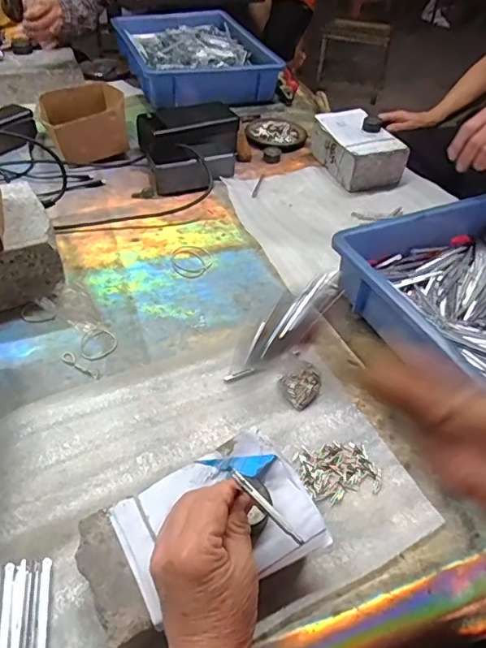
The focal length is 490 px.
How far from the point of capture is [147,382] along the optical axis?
1.602ft

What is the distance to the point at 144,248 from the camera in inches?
25.51

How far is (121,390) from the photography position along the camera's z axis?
0.475 m

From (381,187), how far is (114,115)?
0.429 meters

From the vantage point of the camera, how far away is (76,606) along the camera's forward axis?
1.145 ft

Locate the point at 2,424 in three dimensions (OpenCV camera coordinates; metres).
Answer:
(-0.213, 0.089, 0.435)

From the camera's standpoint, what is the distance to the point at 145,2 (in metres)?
1.910

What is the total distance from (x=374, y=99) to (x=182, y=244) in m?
2.087

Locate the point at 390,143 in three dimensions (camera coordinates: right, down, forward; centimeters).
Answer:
(22.7, -27.8, 75.7)

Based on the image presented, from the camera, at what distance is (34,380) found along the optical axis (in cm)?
49.2

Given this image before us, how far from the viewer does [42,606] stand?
34.9 centimetres

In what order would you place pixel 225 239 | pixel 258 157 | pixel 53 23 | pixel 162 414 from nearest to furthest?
pixel 162 414 → pixel 225 239 → pixel 258 157 → pixel 53 23

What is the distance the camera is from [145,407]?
18.33 inches

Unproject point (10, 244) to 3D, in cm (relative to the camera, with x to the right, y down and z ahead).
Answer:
(-24.5, -8.4, 51.9)

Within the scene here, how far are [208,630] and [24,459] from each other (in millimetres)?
223

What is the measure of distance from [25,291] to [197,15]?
37.26 inches

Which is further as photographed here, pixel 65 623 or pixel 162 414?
pixel 162 414

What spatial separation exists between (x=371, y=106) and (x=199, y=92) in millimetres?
1740

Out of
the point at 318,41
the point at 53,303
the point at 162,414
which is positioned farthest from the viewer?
the point at 318,41

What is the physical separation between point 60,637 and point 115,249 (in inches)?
17.16

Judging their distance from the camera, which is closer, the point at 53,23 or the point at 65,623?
the point at 65,623

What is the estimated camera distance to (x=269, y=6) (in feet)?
6.253

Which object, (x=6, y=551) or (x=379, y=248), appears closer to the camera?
(x=6, y=551)
